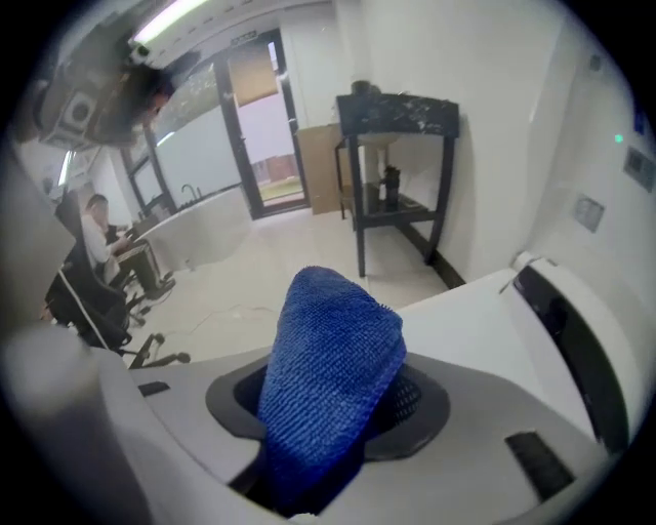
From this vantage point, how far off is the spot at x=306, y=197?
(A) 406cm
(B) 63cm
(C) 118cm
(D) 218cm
D
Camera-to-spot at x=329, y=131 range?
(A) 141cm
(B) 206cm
A
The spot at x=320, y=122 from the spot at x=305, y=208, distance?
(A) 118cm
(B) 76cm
A
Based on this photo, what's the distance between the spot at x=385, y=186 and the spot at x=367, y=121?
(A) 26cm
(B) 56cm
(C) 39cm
C
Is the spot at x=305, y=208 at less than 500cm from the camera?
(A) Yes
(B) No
A
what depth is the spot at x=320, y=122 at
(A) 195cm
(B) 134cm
B
